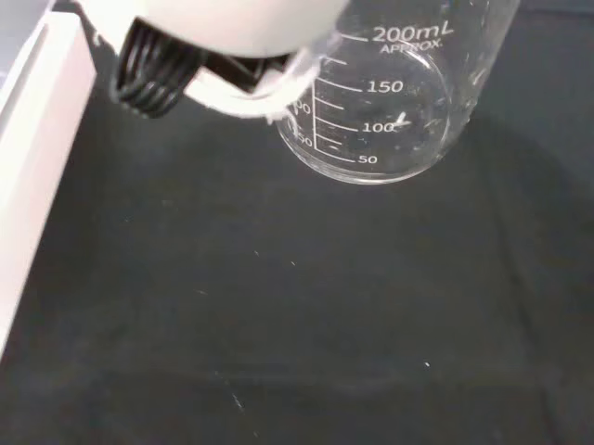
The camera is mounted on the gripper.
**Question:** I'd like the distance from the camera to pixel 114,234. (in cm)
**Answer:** Approximately 32.8 centimetres.

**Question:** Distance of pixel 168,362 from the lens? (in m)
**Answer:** Approximately 0.288 metres.

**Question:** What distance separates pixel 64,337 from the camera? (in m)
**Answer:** Approximately 0.295 metres.

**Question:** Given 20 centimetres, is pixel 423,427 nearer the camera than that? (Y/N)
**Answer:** N.

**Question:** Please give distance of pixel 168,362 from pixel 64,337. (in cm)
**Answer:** Approximately 5.6 centimetres.

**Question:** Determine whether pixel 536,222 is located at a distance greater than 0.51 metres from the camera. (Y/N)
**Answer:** N.

